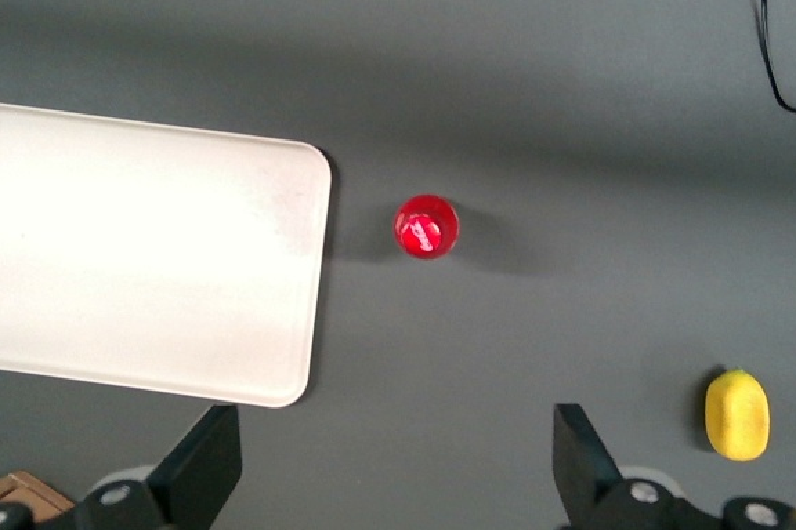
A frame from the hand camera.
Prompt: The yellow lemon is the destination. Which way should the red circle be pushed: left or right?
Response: Right

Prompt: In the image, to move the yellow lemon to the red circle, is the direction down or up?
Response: Up

